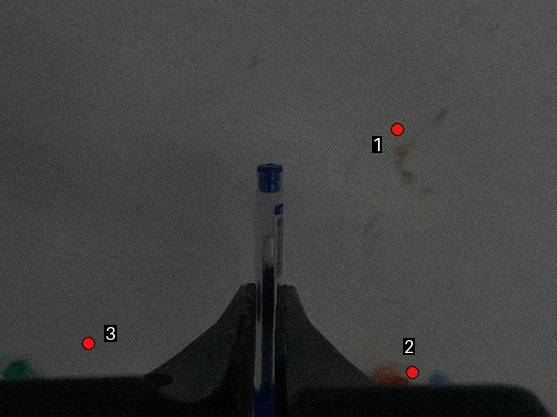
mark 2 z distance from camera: 10.2 in
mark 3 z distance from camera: 8.5 in
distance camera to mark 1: 9.1 in
